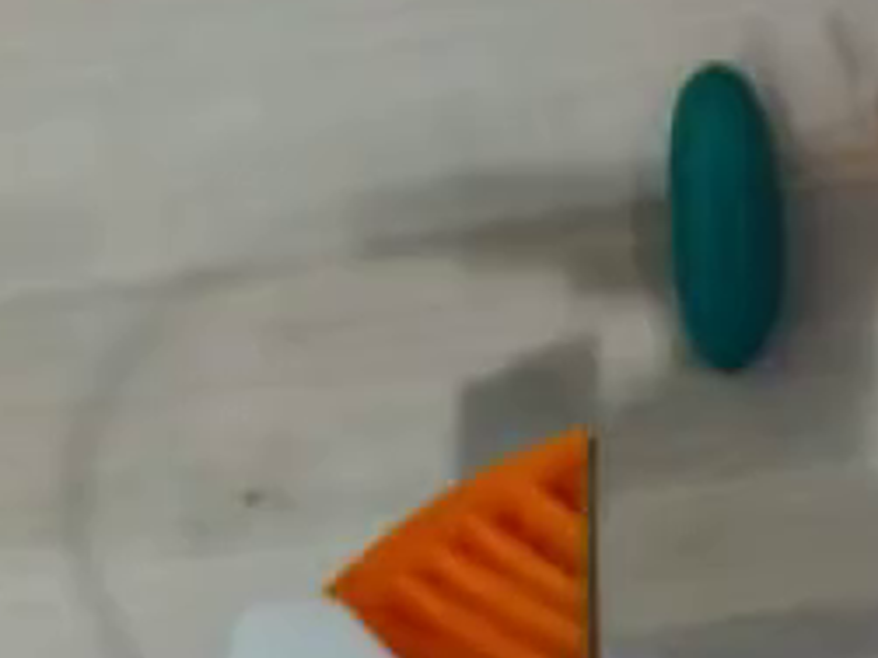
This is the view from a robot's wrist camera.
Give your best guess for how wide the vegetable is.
36 millimetres

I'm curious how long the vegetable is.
89 millimetres

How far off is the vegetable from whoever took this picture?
376 millimetres

